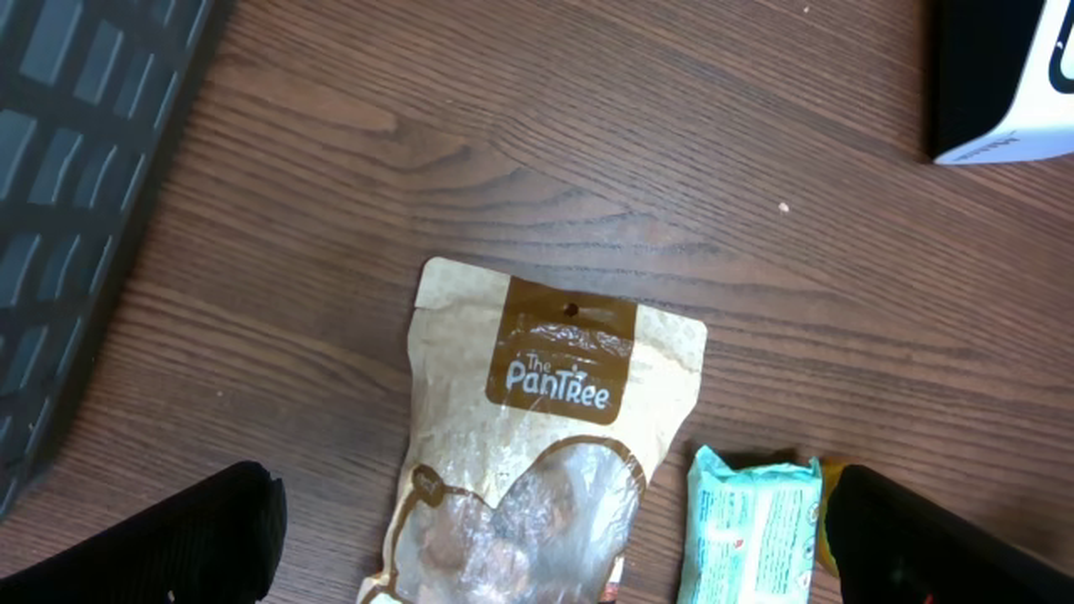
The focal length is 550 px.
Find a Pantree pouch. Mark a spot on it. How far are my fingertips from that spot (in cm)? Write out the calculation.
Where the fingertips would meet: at (534, 496), depth ≈ 9.5 cm
Pantree pouch: at (557, 371), depth ≈ 27.0 cm
Ahead = object depth - fingertip depth = 27.0 - 9.5 = 17.5 cm
Right of the fingertips ≈ 1.0 cm
Down from the fingertips ≈ 0.0 cm
Straight-line distance = √(ahead² + right² + down²) = √(17.5² + 1.0² + 0.0²) = 17.5 cm
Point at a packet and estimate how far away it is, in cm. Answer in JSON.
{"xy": [755, 505], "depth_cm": 28.9}
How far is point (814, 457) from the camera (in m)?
0.324
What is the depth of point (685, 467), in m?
0.314
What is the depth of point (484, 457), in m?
0.263
